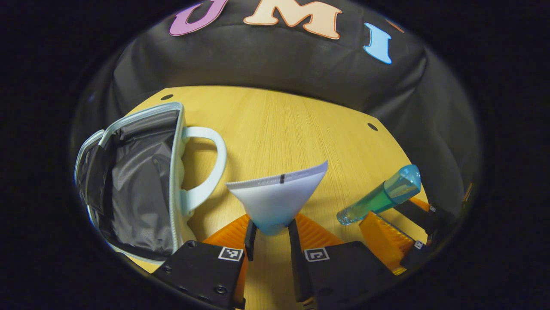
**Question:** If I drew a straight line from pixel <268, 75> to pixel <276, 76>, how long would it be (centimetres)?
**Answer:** 2.9 cm

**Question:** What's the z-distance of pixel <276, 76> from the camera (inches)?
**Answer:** 16.9 in

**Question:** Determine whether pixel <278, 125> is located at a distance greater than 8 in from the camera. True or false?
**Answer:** true

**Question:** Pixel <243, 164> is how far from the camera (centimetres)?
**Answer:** 23.0 cm

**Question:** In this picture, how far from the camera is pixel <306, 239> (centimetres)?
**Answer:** 8.4 cm

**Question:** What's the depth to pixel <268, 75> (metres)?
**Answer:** 0.426 m

